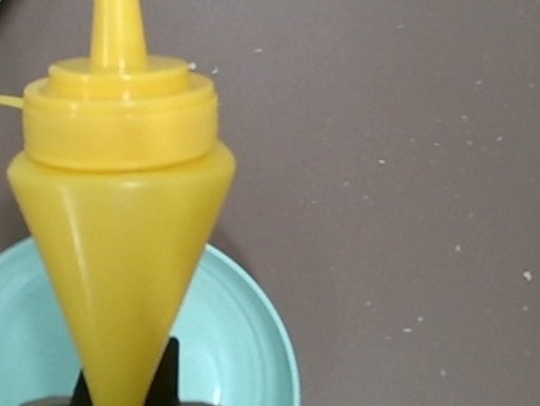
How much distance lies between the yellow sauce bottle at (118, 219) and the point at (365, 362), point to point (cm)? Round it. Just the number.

32

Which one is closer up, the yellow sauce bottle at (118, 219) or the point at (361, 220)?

yellow sauce bottle at (118, 219)

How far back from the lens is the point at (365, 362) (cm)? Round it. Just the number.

40

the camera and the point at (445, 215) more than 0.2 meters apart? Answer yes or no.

Yes

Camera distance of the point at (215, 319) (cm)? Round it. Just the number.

37

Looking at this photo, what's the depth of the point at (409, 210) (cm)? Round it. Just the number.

40

